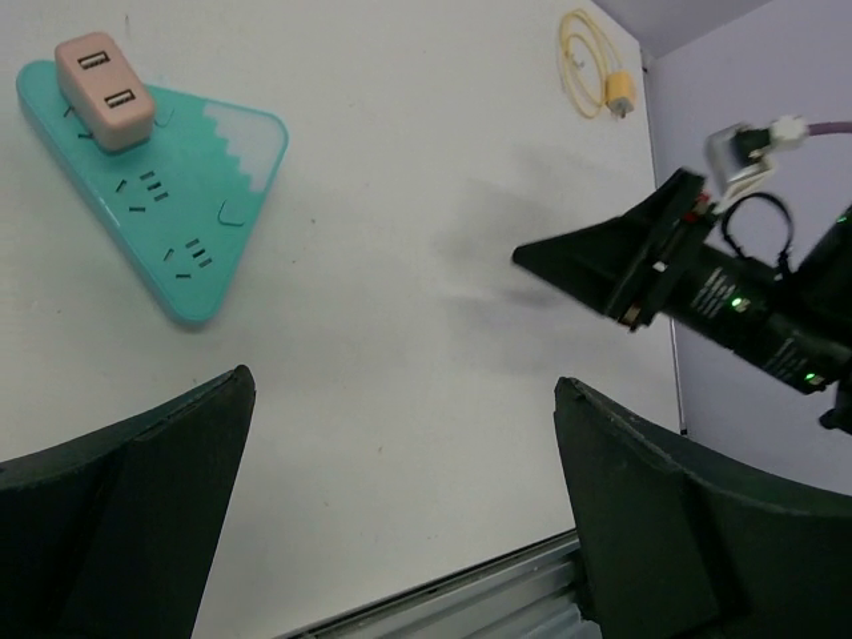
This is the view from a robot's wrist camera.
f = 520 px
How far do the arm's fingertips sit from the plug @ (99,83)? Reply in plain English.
Distance from the claw tips to the plug @ (99,83) is estimated at 0.203 m.

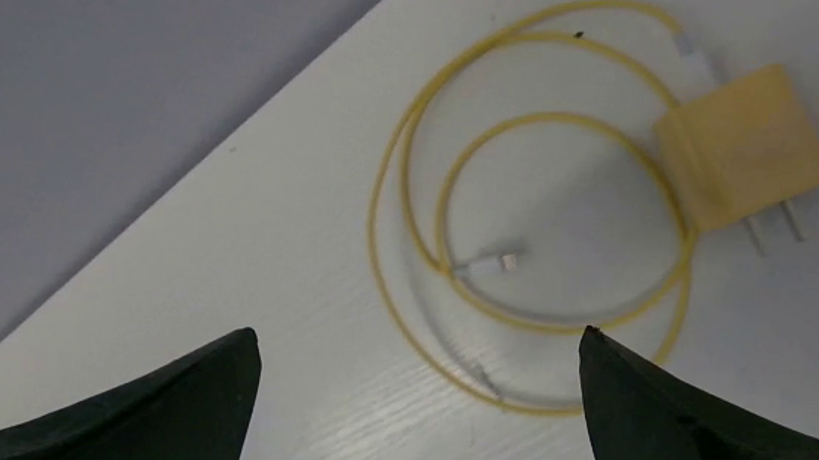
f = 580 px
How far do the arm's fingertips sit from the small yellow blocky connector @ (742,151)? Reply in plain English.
Distance from the claw tips to the small yellow blocky connector @ (742,151) is estimated at 0.125 m.

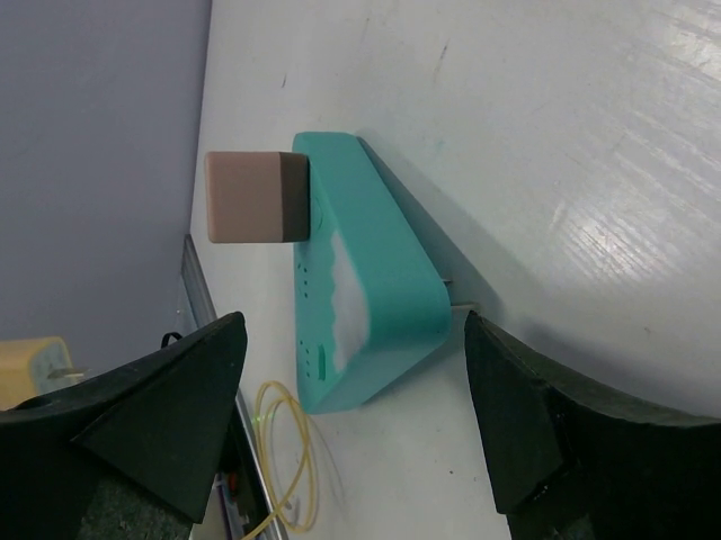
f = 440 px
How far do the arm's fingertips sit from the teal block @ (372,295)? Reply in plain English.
Distance from the claw tips to the teal block @ (372,295) is estimated at 0.013 m.

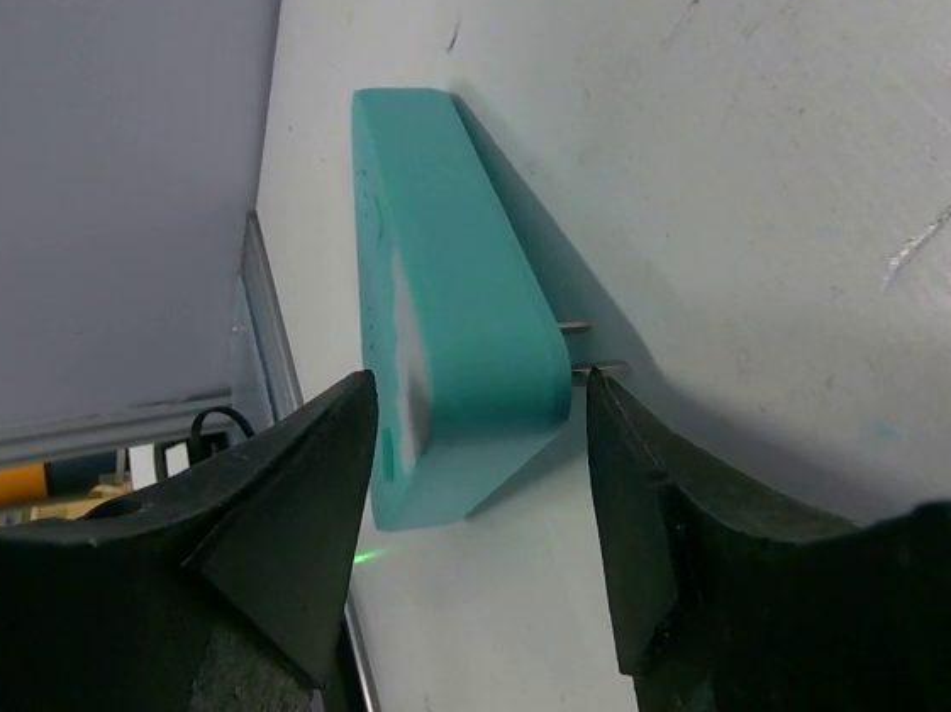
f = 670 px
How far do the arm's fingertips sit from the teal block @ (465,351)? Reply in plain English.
Distance from the claw tips to the teal block @ (465,351) is estimated at 0.017 m.

